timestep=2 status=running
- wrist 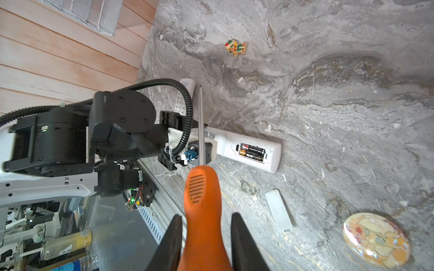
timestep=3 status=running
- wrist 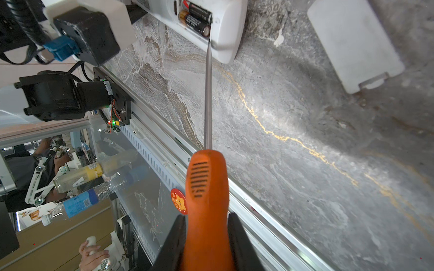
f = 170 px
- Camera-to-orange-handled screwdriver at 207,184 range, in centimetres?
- roughly 7.8 centimetres
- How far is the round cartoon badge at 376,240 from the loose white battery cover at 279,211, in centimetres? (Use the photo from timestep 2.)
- roughly 11.1 centimetres
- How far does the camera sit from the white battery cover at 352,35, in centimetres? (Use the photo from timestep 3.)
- roughly 10.0 centimetres
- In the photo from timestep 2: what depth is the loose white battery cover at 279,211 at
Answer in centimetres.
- roughly 28.6 centimetres
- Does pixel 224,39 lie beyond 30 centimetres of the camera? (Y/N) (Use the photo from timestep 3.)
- N
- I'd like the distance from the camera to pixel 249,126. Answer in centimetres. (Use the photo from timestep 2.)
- roughly 33.4 centimetres
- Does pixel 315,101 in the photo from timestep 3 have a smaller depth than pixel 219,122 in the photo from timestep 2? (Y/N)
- Y
